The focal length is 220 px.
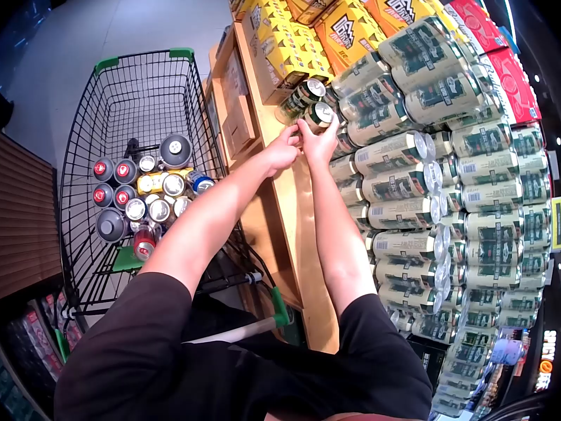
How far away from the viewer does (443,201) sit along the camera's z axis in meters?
0.384

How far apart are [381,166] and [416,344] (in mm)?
593

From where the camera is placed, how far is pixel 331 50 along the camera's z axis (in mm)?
455

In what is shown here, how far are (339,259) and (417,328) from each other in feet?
1.512

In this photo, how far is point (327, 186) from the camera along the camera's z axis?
41.2cm

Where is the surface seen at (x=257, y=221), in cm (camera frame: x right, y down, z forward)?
(-10.0, 4.7, 93.3)

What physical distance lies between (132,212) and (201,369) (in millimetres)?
442

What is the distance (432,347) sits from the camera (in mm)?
455

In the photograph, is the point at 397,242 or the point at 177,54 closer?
the point at 397,242

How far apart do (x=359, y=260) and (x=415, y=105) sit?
1.002 ft

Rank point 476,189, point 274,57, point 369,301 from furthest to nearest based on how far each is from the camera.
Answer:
point 274,57
point 476,189
point 369,301

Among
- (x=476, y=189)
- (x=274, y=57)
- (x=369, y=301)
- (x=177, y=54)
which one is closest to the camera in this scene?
(x=369, y=301)

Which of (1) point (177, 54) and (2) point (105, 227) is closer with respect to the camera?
(2) point (105, 227)

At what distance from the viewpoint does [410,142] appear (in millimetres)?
338

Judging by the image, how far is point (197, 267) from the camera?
24.8 centimetres

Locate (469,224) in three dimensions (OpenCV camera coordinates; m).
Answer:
(0.440, 0.027, 0.355)

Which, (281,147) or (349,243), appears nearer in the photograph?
(349,243)

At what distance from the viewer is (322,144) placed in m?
0.441

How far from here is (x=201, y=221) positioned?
0.259 m

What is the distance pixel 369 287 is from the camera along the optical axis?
30.7 centimetres

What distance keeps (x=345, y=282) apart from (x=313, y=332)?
14.61 inches

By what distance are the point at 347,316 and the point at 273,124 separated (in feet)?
1.673

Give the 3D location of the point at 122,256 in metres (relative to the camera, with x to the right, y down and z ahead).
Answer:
(-0.480, 0.135, 0.512)
